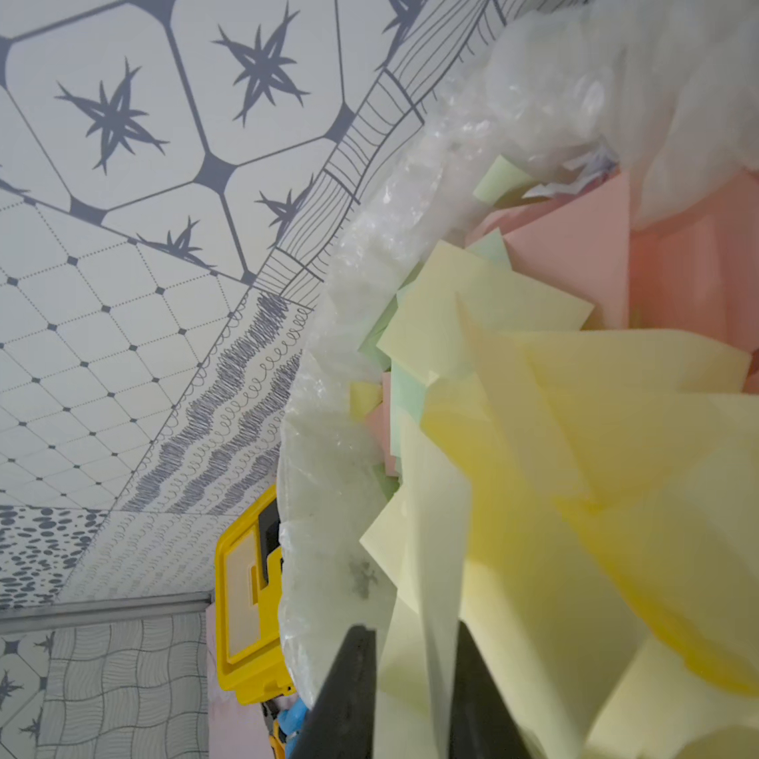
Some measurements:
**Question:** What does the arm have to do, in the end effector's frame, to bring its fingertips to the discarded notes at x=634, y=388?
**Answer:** 0.055 meters right / 0.041 meters up / 0.034 meters forward.

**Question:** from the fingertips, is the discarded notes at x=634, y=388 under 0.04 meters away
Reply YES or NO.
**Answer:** NO.

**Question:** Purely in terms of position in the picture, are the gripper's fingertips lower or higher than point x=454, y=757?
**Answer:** Higher.

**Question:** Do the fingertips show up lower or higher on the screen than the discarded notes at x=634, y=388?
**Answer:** Lower.

